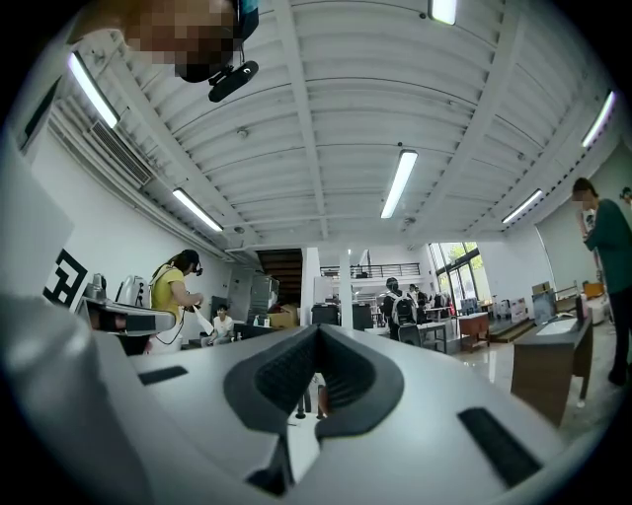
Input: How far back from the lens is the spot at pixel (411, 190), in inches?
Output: The depth is 84.6 in.
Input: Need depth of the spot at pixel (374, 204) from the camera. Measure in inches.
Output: Estimated at 99.8 in.
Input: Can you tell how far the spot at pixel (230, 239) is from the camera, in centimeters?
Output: It's roughly 354.3 cm from the lens.
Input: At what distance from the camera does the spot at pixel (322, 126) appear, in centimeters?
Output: The spot at pixel (322, 126) sits about 133.6 cm away.
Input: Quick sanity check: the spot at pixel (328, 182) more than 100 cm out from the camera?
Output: yes
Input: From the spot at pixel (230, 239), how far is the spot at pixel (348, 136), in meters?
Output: Straight line: 3.514 m.
